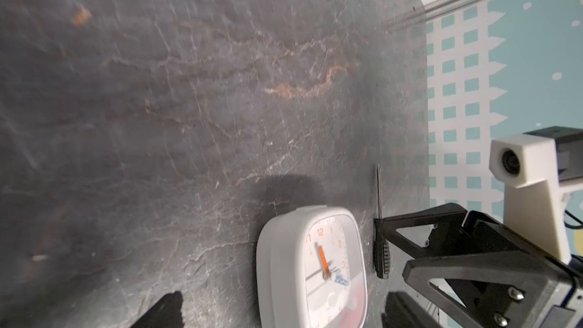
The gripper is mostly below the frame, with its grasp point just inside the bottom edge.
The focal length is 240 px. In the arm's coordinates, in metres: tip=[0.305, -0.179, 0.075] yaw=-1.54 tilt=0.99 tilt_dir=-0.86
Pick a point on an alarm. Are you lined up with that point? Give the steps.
Alarm: at (293, 319)
Spot straight below the gripper: (196, 275)
Error right in the image ≈ 0.042 m
Error up in the image ≈ -0.027 m
Image right, in the arm's axes = (cos(yaw), sin(yaw)) = (cos(-1.54), sin(-1.54)) = (0.031, -1.000)
Image up, in the arm's axes = (-sin(yaw), cos(yaw)) = (1.000, 0.031)
Move = error right × image right + error up × image up = 0.042 × (0.031, -1.000) + (-0.027) × (1.000, 0.031) = (-0.026, -0.043) m
Goal = tip + move = (0.305, -0.179) + (-0.026, -0.043) = (0.279, -0.222) m
Length of the move = √((-0.026)² + (-0.043)²) = 0.050 m
Lined up (within 0.02 m)? 0.050 ≥ 0.02, so no
